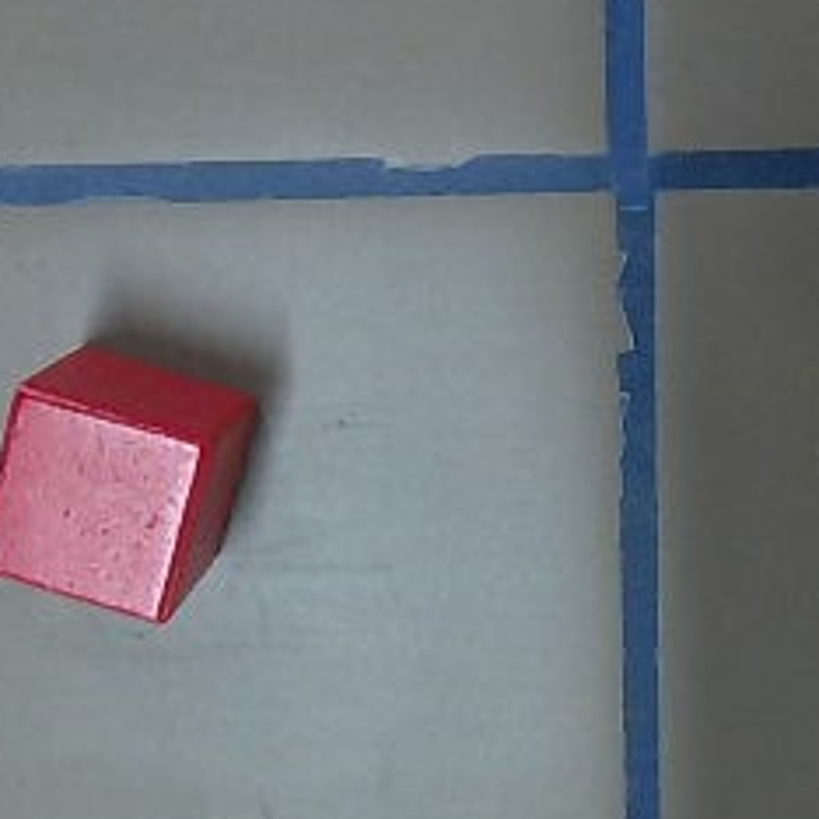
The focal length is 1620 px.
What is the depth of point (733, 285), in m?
0.418
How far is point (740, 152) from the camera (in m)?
0.410
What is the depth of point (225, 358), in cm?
42.9
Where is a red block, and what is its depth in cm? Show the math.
Position in the image: (120, 456)
Endpoints: (80, 600), (148, 364)
Size in the image = sqrt((148 - 80)^2 + (600 - 364)^2) = 246 px
Physical size: about 6.3 cm
Depth = focal length * physical size / size in the image = 1620 * 6.3 / 246 = 41.5 cm
